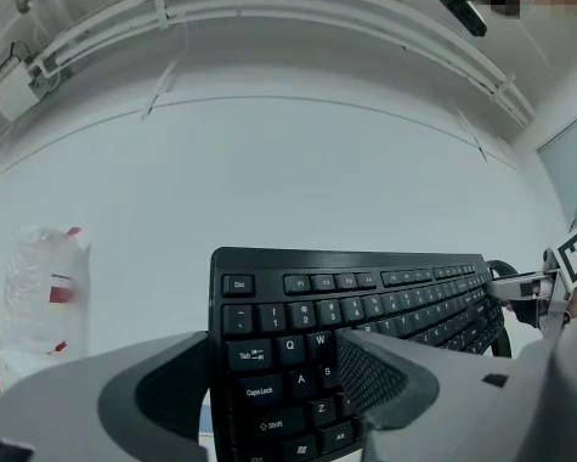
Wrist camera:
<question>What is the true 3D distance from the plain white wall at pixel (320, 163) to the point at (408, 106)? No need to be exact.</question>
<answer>109 cm.</answer>
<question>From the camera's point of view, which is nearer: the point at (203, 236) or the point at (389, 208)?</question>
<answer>The point at (203, 236).</answer>
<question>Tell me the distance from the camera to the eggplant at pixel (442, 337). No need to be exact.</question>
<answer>I don't see any eggplant in this image.</answer>
